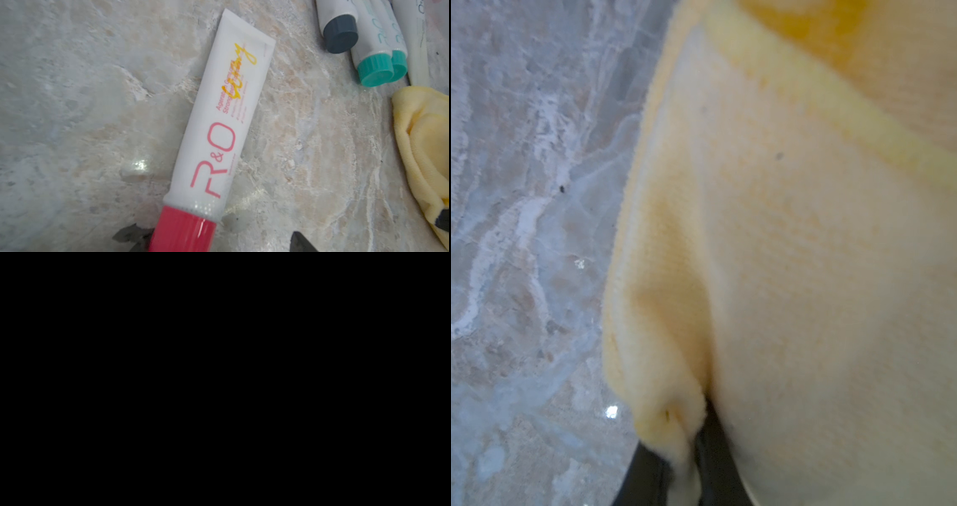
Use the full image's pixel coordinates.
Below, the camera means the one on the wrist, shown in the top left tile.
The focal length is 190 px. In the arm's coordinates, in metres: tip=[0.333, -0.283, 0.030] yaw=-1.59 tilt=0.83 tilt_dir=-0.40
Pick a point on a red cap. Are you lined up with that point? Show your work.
Red cap: at (182, 237)
Going straight down, the gripper lands at: (214, 230)
Gap right in the picture ≈ -0.023 m
Gap up in the picture ≈ 0.003 m
Picture right, in the arm's axes = (cos(yaw), sin(yaw)) = (cos(-1.59), sin(-1.59)) = (-0.019, -1.000)
Picture up, in the arm's axes = (-sin(yaw), cos(yaw)) = (1.000, -0.019)
Move = gap right · picture right + gap up · picture up = -0.023 · (-0.019, -1.000) + 0.003 · (1.000, -0.019) = (0.003, 0.023) m
Target = tip + move = (0.333, -0.283) + (0.003, 0.023) = (0.336, -0.260) m
Distance to move = √(0.003² + 0.023²) = 0.023 m
Lined up (within 0.02 m)? 0.023 ≥ 0.02, so no
